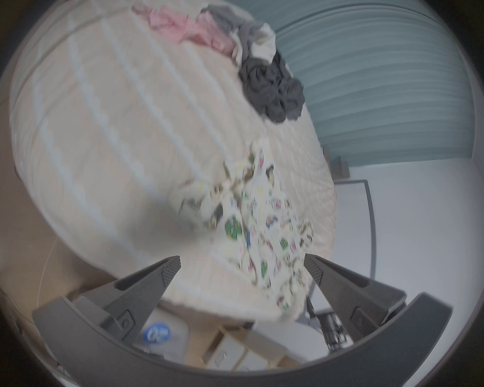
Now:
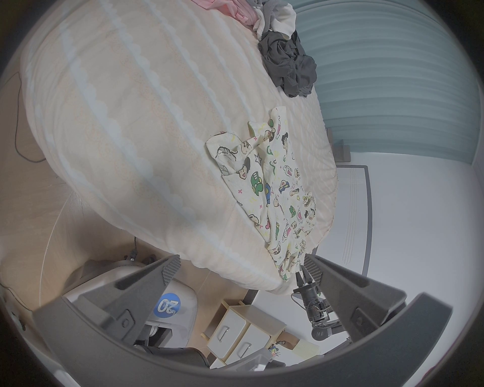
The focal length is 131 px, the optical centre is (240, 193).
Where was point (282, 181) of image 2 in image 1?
[269, 217]
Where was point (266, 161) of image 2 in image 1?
[242, 204]
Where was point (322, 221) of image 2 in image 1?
[321, 245]
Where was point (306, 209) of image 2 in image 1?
[302, 237]
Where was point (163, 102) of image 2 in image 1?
[123, 160]
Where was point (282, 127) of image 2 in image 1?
[265, 160]
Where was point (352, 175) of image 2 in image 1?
[352, 191]
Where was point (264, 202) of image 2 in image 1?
[244, 244]
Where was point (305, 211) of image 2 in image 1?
[300, 239]
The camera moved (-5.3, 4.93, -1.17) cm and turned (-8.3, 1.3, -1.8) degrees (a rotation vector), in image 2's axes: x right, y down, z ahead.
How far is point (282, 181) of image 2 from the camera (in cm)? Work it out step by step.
Same point in image 1: (269, 217)
Lens distortion: small
With the camera's turn undone = (269, 217) rotated by (8.3, -1.3, 1.8) degrees = (265, 199)
Disparity in y = 199 − 181 = 18 px
Pixels from centre = 199 − 193 = 6 px
Depth = (focal length × move down − pixels from centre × move ahead) / disparity = (131 × 4.93 − 6 × (-1.17)) / 18 = (645.83 − (-7.02)) / 18 = 652.85 / 18 = 36.3 cm
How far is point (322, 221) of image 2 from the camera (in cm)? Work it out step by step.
Same point in image 1: (321, 245)
Lens distortion: too large to triangulate
Depth ≈ 70.1 cm
